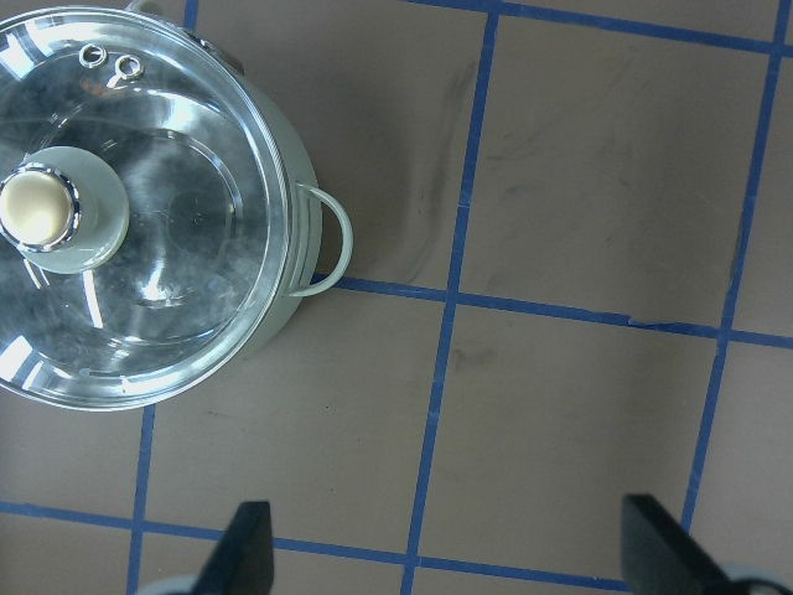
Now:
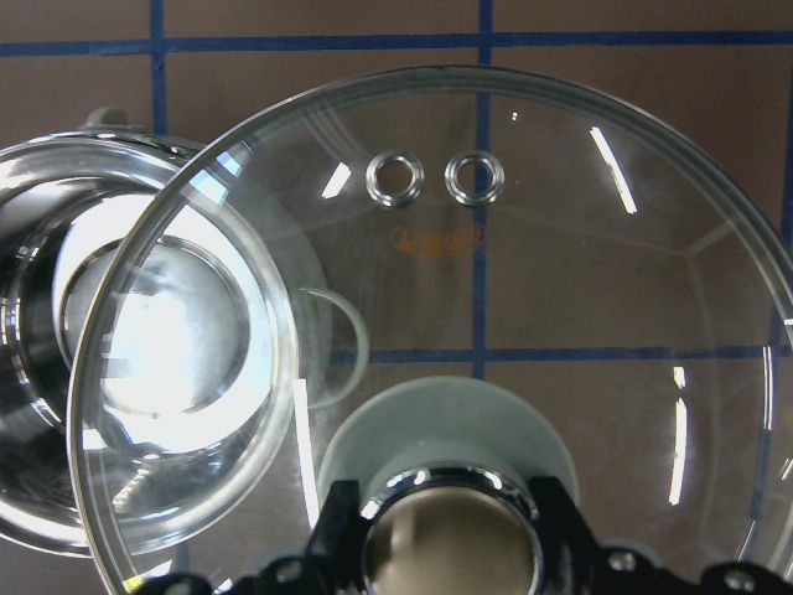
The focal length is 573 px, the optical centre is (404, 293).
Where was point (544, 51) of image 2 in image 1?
[516, 21]
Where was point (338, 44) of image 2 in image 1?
out of view
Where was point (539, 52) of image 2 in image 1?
[511, 22]
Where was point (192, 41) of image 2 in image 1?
out of view
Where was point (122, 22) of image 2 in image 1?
out of view
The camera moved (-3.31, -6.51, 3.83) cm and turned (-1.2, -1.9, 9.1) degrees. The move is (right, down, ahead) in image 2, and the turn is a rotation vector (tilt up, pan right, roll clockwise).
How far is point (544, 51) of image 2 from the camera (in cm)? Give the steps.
In image 1: (516, 21)
Lens distortion: small
Corrected for the turn = (516, 21) rotated by (1.2, 1.9, -9.1) degrees = (491, -12)
Shift in y = -12 − 51 = -63 px
Pixels from centre = -12 − 293 = -305 px
Depth = (focal length × move down − pixels from centre × move ahead) / shift = (573 × (-6.51) − (-305) × 3.83) / (-63) = (-3730.23 − (-1168.15)) / (-63) = -2562.08 / (-63) = 40.7 cm
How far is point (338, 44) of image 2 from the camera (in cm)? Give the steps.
In image 1: out of view, so can't triangulate
Depth ≈ 41.6 cm
